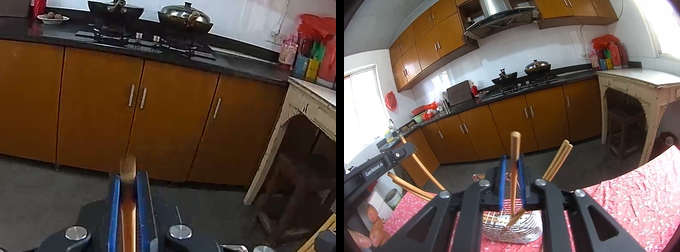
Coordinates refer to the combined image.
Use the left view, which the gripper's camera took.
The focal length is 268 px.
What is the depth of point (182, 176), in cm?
152.8
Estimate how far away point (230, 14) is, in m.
1.69
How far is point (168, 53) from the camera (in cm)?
128.1
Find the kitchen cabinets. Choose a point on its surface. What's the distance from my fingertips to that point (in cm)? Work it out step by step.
Where the fingertips would meet: pixel (128, 183), depth ≈ 13.1 cm
Kitchen cabinets: pixel (85, 99), depth ≈ 132.3 cm
Ahead = object depth - fingertip depth = 132.3 - 13.1 = 119.2 cm
Right of the fingertips ≈ -21.3 cm
Down from the fingertips ≈ -10.0 cm
Straight-line distance = sqrt(ahead^2 + right^2 + down^2) = sqrt(119.2^2 + (-21.3)^2 + (-10.0)^2) = 121.5 cm
